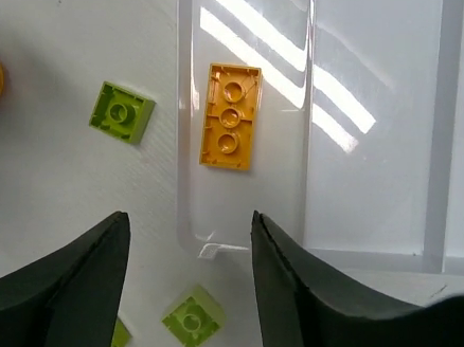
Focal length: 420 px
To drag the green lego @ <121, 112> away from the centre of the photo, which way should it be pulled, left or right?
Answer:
left
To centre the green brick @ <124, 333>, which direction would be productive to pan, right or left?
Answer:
left
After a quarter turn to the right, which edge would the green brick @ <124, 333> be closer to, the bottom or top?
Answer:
top
